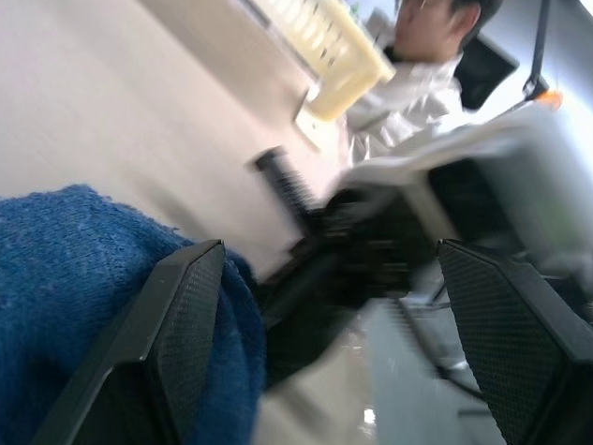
Along the camera's viewing axis, point (x=280, y=289) is 12.6 centimeters out.
Of the pair point (x=94, y=144) and point (x=534, y=337), the one farther out is point (x=94, y=144).
Looking through the camera, point (x=29, y=161) is about 12.7 centimeters away.
The estimated depth of point (x=418, y=210) from the camera is 12.3 centimeters.
The distance between the lens and point (x=207, y=347) is 8.5 centimeters.
The distance separating point (x=280, y=289) and point (x=29, y=161) is roughly 9.8 centimeters.
distance from point (x=418, y=210) to point (x=376, y=285) is roughly 3.4 centimeters
